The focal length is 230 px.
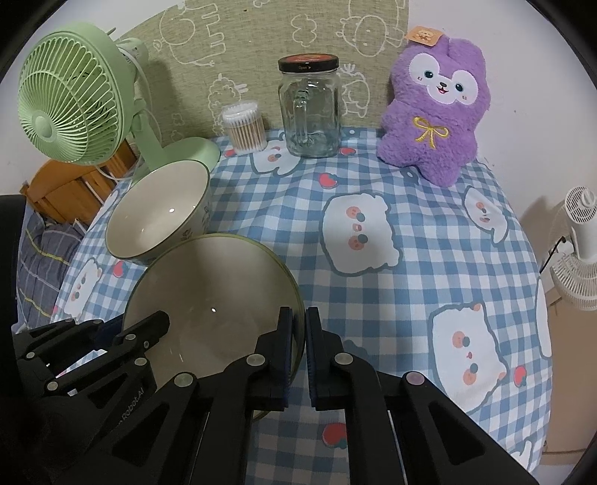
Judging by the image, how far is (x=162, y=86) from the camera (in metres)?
0.271

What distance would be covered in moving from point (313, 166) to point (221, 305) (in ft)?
0.697

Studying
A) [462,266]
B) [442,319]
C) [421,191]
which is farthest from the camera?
[421,191]

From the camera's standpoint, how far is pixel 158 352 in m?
0.133

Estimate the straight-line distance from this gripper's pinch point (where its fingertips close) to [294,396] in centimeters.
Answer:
7.4

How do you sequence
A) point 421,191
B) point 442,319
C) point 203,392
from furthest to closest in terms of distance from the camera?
point 421,191 → point 442,319 → point 203,392

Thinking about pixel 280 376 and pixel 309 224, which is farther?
pixel 309 224

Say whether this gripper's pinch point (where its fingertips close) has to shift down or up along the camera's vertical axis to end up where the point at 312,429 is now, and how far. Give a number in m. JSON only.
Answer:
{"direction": "down", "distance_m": 0.093}

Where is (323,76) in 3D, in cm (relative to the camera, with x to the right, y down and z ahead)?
(3.0, -20.2, 19.8)

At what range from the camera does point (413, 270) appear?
19.7 centimetres

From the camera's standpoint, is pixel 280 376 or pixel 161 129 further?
pixel 161 129

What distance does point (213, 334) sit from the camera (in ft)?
0.538

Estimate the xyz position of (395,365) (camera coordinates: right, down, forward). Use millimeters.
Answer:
(79, 86, 156)

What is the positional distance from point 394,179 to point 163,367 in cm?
30.8

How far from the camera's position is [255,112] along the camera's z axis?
27.3 centimetres

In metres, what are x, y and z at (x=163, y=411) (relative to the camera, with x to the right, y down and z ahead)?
(-0.042, 0.050, 0.052)

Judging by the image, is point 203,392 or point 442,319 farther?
point 442,319

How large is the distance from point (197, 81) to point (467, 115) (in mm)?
399

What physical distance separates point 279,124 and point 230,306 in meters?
0.320

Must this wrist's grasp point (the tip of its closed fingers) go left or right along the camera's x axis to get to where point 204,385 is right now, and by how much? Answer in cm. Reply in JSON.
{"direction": "left", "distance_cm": 3.4}

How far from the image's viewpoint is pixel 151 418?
0.046 m

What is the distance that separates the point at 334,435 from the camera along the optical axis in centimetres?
13.2

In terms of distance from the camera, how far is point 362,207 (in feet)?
0.790

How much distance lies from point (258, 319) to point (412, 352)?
12.7cm

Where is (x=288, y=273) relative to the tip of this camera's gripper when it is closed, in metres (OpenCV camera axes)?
(-0.006, -0.027, 0.002)

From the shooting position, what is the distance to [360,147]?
303mm

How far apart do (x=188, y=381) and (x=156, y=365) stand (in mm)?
92
